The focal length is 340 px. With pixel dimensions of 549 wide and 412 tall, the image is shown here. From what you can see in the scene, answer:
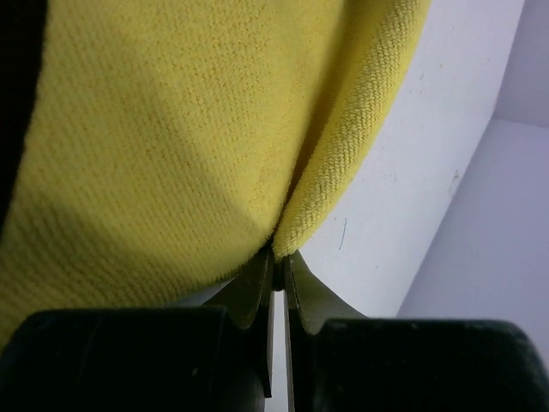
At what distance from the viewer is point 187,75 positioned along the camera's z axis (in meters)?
0.086

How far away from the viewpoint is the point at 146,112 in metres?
0.079

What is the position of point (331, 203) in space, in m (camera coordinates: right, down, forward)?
(0.020, -0.003, 0.136)

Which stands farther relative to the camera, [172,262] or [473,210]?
[473,210]

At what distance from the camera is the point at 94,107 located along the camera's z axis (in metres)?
0.070

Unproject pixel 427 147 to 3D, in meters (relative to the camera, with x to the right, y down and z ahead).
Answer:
(0.152, -0.067, 0.350)

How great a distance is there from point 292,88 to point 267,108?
16 millimetres

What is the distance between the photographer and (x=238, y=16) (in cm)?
9.2

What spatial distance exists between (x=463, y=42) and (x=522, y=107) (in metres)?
0.530

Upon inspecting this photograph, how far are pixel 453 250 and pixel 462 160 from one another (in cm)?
18.9

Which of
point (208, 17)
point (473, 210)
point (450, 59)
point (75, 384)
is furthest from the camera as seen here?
point (473, 210)

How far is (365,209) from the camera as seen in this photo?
25.7 centimetres

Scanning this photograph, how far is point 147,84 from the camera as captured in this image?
7.7cm

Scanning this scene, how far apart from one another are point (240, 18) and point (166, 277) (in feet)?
0.251

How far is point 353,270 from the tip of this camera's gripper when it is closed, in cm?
15.9

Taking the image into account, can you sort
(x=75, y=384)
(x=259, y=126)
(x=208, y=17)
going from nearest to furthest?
(x=75, y=384)
(x=208, y=17)
(x=259, y=126)

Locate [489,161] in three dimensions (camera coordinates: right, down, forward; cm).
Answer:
(46.6, -11.1, 74.9)

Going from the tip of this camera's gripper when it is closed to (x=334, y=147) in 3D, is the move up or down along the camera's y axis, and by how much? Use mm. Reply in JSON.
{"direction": "up", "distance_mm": 42}

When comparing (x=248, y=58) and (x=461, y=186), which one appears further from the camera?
(x=461, y=186)

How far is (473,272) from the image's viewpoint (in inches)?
25.62

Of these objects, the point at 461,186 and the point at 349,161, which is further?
the point at 461,186

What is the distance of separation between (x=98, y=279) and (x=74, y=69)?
0.049 metres

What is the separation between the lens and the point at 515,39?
60.9 centimetres

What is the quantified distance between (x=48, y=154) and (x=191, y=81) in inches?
1.51

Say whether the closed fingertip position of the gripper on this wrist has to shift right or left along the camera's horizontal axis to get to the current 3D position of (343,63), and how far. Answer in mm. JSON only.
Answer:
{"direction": "right", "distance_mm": 26}

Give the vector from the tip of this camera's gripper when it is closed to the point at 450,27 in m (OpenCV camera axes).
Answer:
(0.140, -0.168, 0.123)

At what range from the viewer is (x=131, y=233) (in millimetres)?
86
